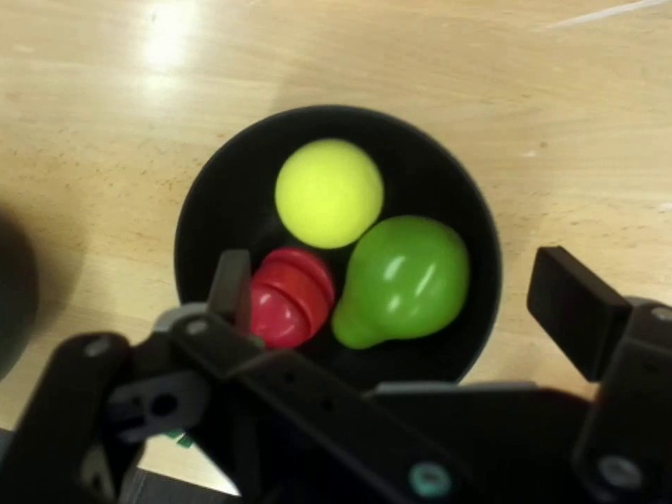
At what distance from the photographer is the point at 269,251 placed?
332mm

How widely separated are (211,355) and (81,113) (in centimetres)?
33.6

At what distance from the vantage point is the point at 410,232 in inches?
10.44

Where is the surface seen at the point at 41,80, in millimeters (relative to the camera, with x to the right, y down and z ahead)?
(-219, -128, 375)

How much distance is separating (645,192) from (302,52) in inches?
8.40

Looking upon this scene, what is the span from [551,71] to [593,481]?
0.268 meters

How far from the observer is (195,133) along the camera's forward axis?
0.347m

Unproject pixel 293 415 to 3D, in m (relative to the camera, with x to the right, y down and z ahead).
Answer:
(-0.007, 0.026, 0.081)

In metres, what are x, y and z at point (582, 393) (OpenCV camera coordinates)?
(0.146, 0.084, 0.312)

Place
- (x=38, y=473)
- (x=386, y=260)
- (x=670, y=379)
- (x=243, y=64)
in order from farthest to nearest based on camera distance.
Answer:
1. (x=243, y=64)
2. (x=386, y=260)
3. (x=670, y=379)
4. (x=38, y=473)

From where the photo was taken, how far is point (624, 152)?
0.286 m

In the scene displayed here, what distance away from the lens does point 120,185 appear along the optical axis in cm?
36.9

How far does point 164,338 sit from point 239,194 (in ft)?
0.662

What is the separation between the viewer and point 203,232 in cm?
29.2

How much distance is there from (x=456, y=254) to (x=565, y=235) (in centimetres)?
8.0

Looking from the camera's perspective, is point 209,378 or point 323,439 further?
point 209,378

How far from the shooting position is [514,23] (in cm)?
29.1

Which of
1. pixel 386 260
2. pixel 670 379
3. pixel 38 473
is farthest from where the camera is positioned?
pixel 386 260

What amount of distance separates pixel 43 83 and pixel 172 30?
11.5cm

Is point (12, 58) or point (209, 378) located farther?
point (12, 58)

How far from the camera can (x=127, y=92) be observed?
35.7cm

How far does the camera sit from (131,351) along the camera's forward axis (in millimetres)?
104

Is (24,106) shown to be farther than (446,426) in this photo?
Yes
